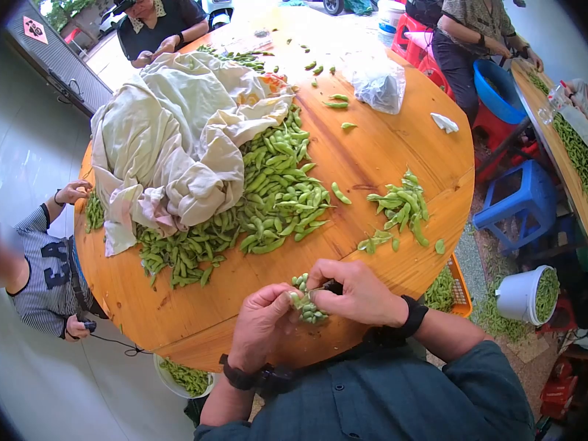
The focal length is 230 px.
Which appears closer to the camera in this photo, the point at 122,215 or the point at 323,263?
the point at 323,263

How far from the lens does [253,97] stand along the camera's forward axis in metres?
0.414

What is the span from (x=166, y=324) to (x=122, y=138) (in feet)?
1.213

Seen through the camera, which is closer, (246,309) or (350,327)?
(246,309)

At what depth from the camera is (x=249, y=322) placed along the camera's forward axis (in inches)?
10.60

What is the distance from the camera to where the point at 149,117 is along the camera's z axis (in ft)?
1.048

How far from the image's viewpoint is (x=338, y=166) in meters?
0.401

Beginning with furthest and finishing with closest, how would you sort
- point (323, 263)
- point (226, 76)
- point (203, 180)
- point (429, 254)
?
1. point (226, 76)
2. point (429, 254)
3. point (203, 180)
4. point (323, 263)

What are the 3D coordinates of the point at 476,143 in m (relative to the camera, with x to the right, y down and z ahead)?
(1.338, -0.559, 1.170)

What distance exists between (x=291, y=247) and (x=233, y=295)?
13.1 cm

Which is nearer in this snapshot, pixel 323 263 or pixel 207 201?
pixel 323 263

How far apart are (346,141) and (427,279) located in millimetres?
297

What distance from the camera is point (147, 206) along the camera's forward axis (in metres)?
0.277

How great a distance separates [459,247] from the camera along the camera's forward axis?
1035 mm

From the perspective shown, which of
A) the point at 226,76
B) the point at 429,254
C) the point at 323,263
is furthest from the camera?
the point at 226,76

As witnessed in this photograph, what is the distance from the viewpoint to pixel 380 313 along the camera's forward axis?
24.1cm

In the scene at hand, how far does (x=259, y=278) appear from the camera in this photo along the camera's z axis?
36.5 centimetres

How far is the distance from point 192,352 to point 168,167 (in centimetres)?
33.3

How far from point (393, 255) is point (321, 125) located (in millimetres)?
289

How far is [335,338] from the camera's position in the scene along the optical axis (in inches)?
12.83

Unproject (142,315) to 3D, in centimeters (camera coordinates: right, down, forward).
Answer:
(-31.9, 20.2, 36.7)

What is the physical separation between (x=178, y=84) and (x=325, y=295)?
46.1 cm

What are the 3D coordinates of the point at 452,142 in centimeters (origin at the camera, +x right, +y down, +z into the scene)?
(34.6, -16.9, 38.1)
